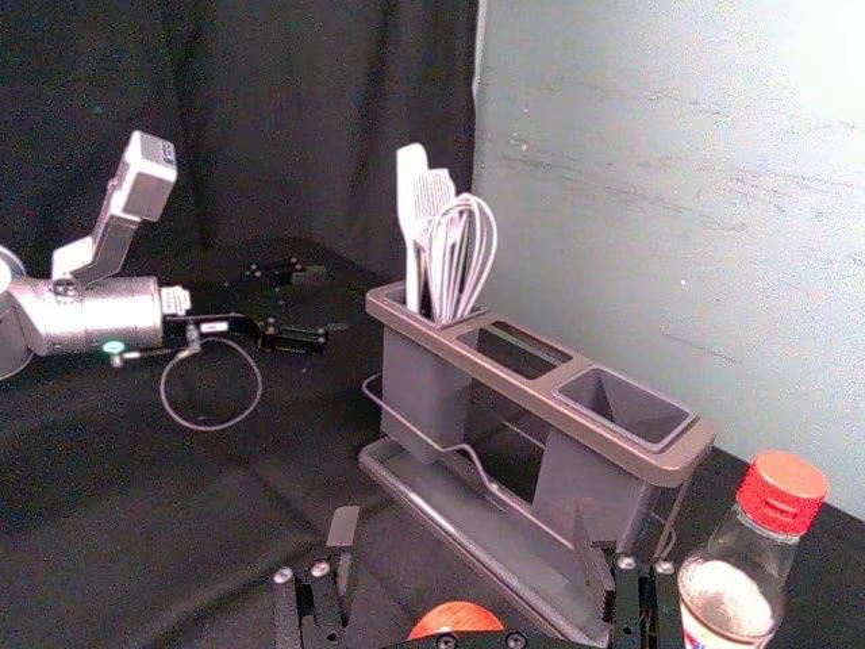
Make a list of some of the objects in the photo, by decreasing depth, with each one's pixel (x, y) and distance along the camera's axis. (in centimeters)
white spatula: [411, 160]; 37.1 cm
white whisk: [460, 244]; 36.0 cm
white spatula: [433, 189]; 35.2 cm
red round object: [457, 615]; 31.2 cm
gray utensil holder: [614, 442]; 25.9 cm
clear bottle with red cap: [731, 587]; 24.9 cm
red round object: [781, 492]; 22.3 cm

